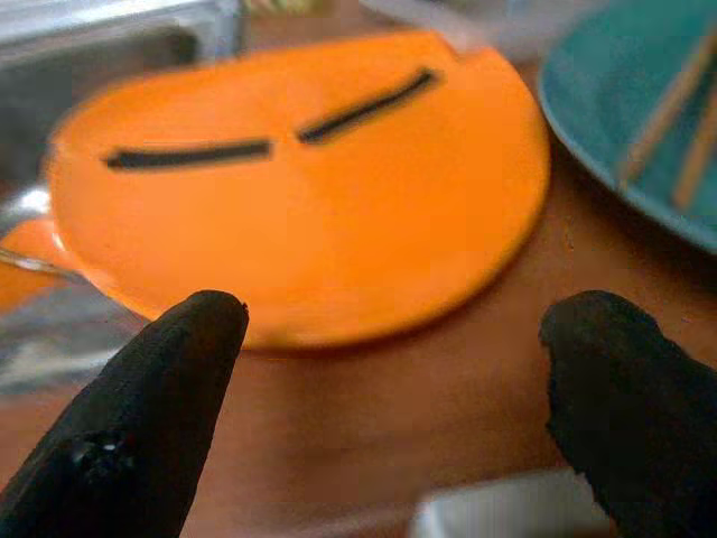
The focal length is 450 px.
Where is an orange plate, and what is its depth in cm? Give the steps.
Position in the image: (434, 195)
Opposite edges: (59, 234), (548, 161)
Size in pixels = sqrt((548 - 59)**2 + (234 - 161)**2) = 494 px
Actual size ~ 19.5 cm
Depth = focal length * actual size / size in pixels = 450 * 19.5 / 494 = 17.8 cm
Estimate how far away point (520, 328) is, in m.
0.139
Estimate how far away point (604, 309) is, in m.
0.084
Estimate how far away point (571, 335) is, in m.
0.087
